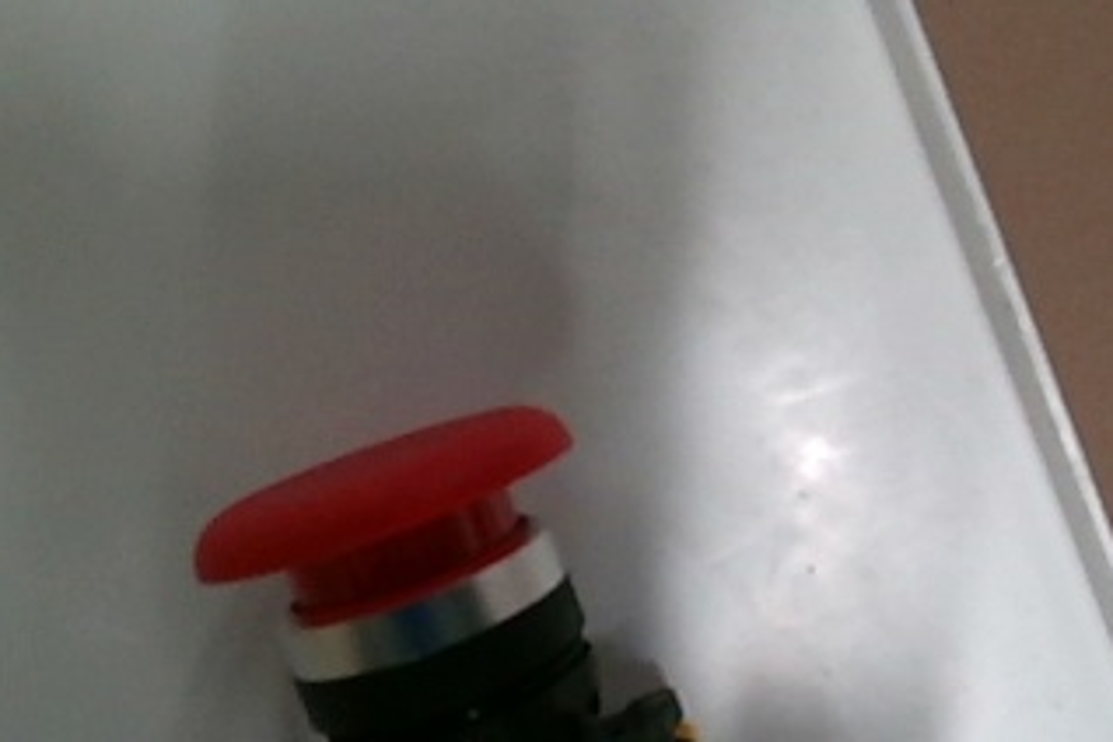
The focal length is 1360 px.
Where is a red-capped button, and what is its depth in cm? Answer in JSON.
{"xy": [400, 516], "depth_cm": 12.7}
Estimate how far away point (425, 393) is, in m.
0.16
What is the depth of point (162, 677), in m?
0.16
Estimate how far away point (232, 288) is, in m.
0.15
